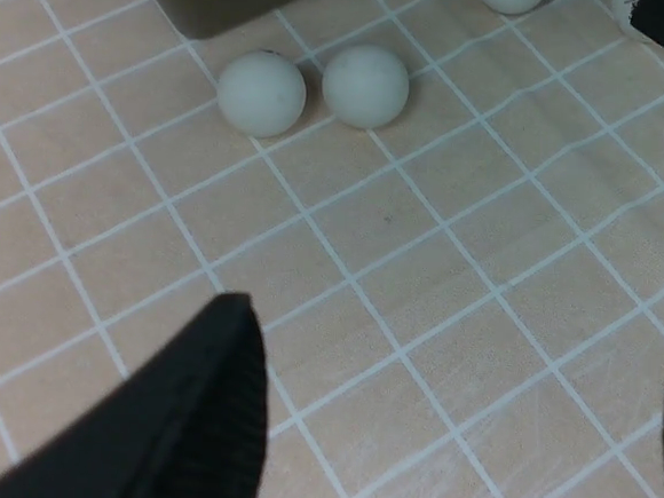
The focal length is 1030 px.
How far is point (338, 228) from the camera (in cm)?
45.5
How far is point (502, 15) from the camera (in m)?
0.532
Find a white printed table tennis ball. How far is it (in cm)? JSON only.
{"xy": [260, 84], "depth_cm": 45.7}
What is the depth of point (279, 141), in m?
0.482
